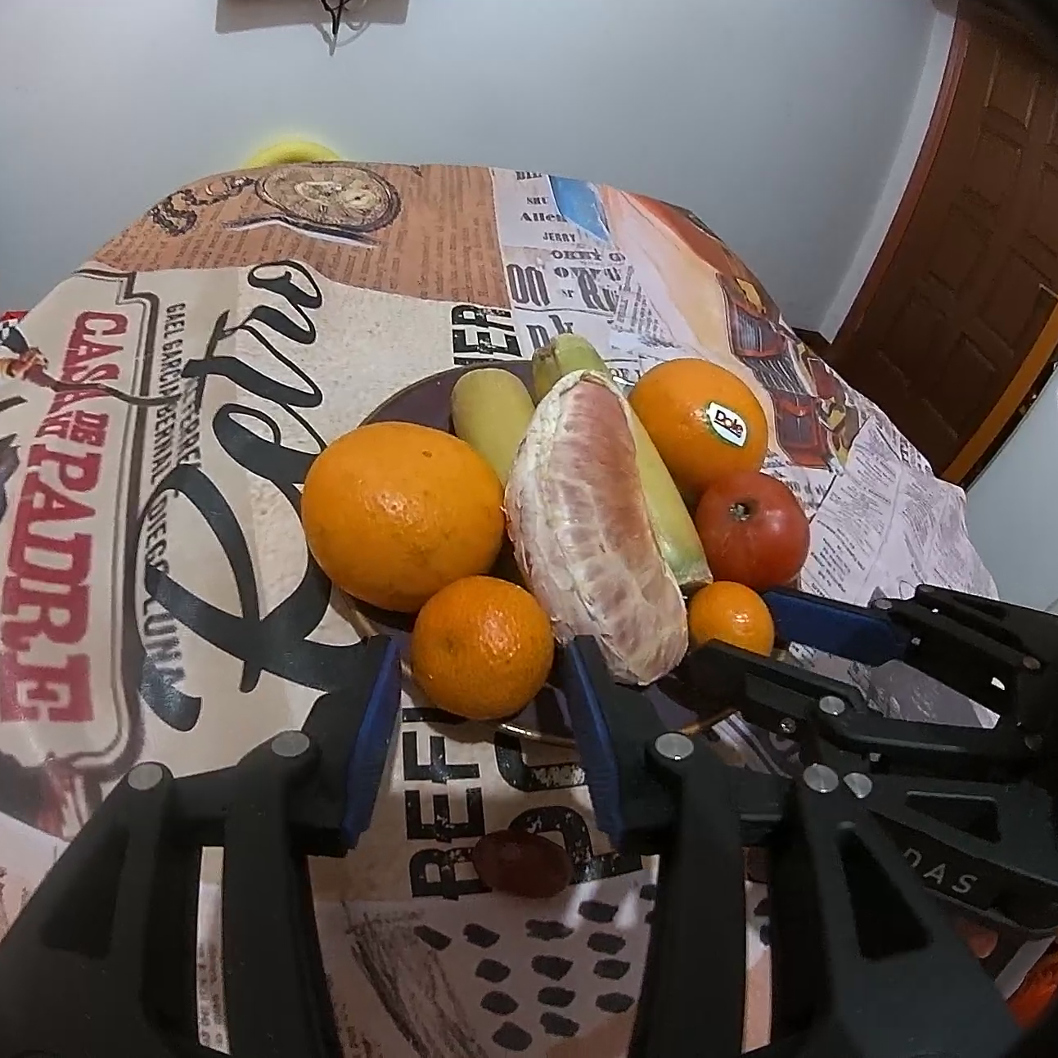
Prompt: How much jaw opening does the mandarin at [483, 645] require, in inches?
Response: Something like 1.4 in.

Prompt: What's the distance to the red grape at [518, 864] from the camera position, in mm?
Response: It's roughly 114 mm from the lens.

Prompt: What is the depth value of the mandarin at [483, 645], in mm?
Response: It's 118 mm away.

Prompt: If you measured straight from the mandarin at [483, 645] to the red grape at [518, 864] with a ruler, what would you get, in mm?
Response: They're about 65 mm apart.

